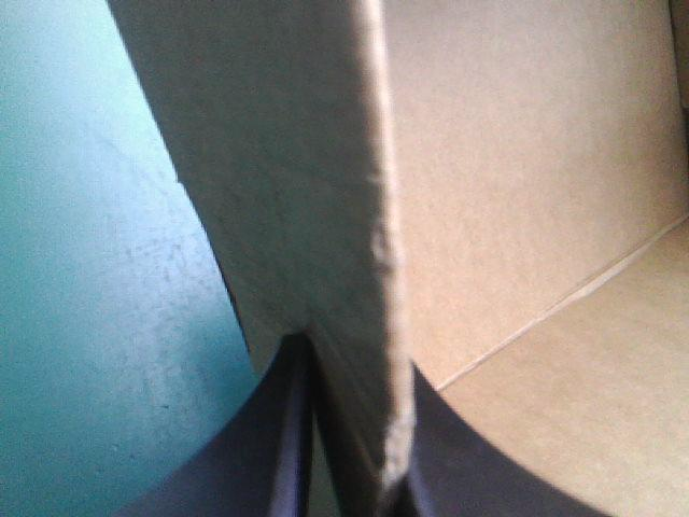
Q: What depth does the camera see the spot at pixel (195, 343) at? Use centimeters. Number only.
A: 30.8
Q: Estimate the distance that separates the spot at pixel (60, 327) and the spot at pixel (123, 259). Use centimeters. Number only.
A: 4.8
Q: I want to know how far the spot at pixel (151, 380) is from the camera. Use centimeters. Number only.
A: 29.4
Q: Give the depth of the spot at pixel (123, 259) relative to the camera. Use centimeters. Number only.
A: 31.1
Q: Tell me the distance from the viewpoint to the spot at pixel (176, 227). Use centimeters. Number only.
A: 32.6
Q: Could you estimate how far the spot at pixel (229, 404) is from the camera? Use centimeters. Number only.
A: 30.2
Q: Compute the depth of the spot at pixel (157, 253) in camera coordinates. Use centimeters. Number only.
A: 31.8
